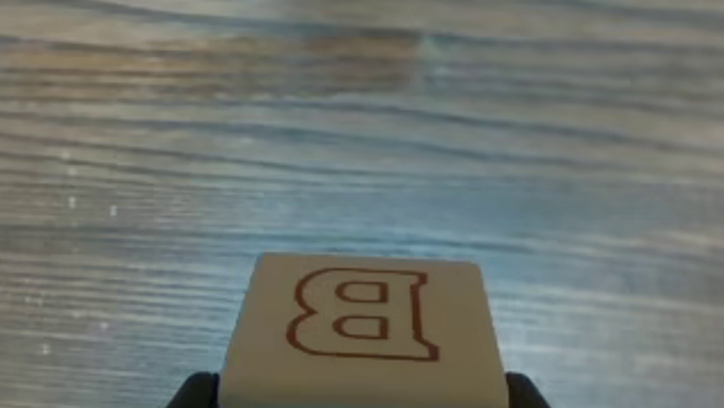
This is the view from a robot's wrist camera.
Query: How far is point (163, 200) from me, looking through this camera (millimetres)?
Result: Roughly 222 mm from the viewpoint.
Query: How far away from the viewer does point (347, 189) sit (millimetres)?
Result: Close to 217 mm.
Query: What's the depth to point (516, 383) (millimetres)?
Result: Point (516, 383) sits about 91 mm away.
